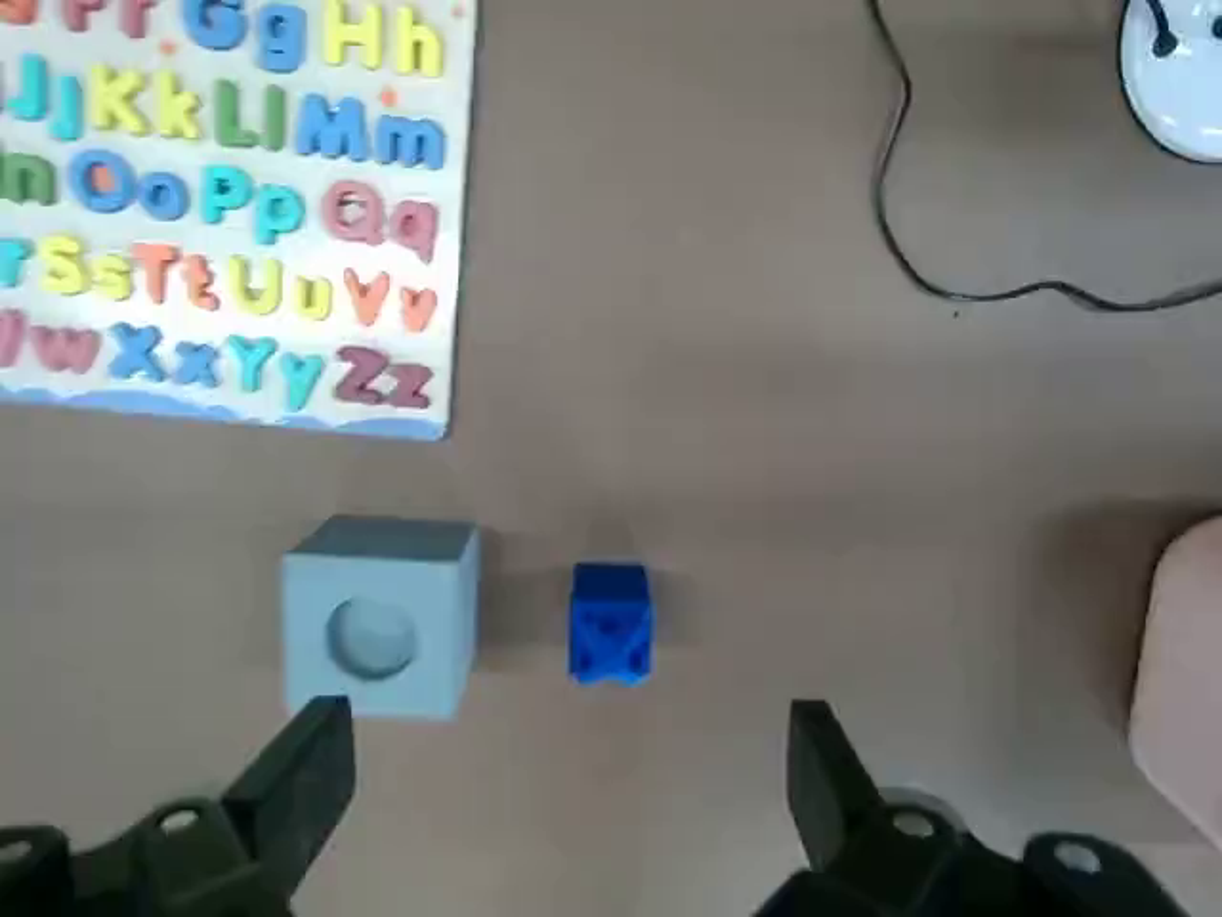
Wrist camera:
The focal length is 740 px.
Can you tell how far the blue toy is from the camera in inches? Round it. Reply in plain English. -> As far as I can tell, the blue toy is 16 in from the camera.
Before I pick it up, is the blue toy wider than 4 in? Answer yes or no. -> No
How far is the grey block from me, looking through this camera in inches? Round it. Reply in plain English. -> Measured from the camera, the grey block is 16 in away.
